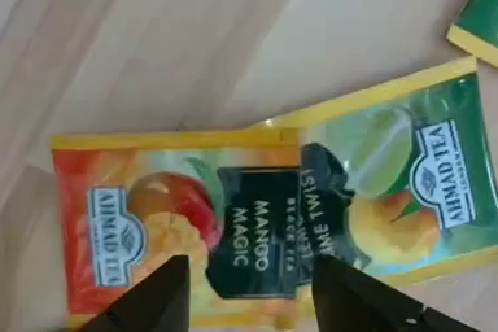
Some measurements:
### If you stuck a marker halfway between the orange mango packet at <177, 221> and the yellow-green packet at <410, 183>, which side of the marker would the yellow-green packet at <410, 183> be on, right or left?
right

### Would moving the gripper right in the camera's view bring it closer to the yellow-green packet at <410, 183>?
yes

